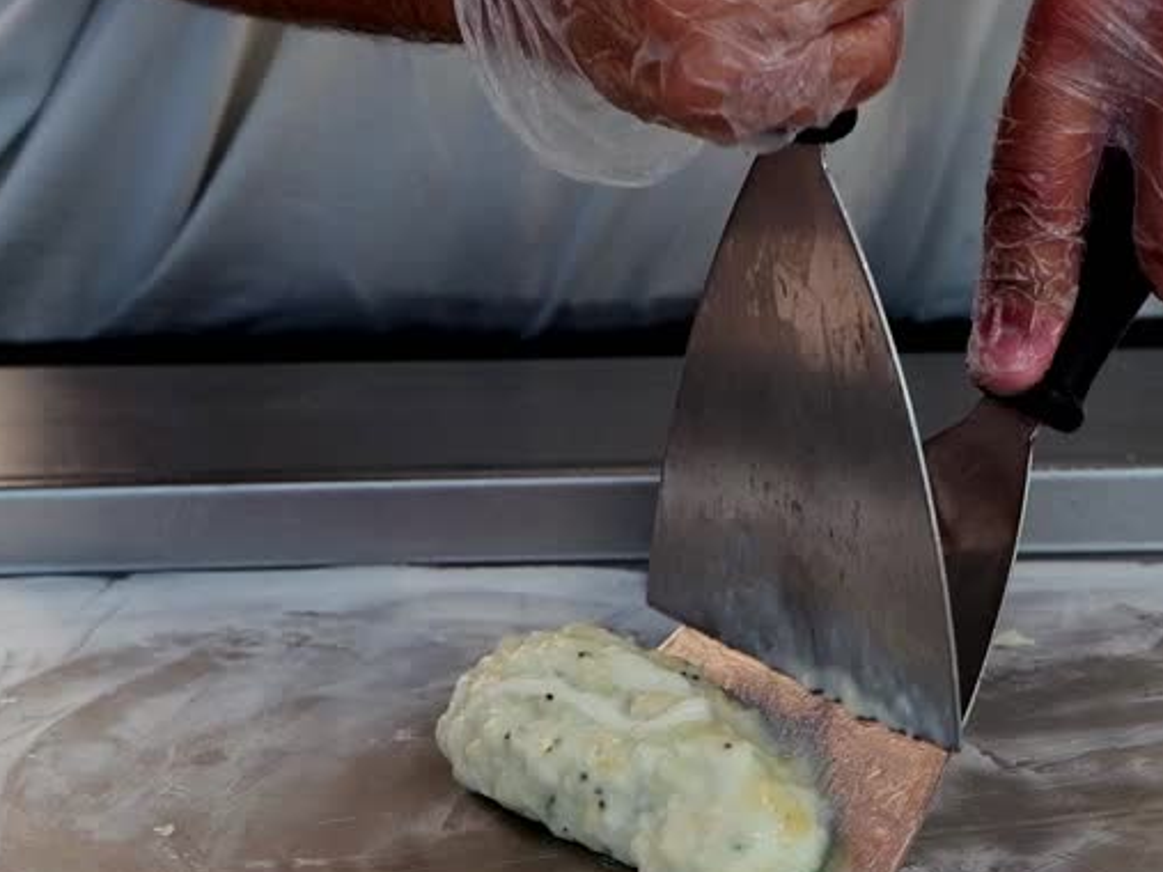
Q1. Find the distance between the black knife handle located at (1095,301) and the camera.
A1. 59.9 cm

Q2. Find the distance between the metal spatula located at (806,466) and the camera.
A2. 59.7 cm

Q3. Find the distance between the point at (228,733) and the camera.
A3. 64.2 cm

Q4. Find the distance between the point at (436,655) and the camera.
A4. 66.6 cm

Q5. Find the distance between the point at (574,8) and the camera.
A5. 57.4 cm

Q6. Find the distance between the point at (269,795) and the camera.
A6. 62.4 cm

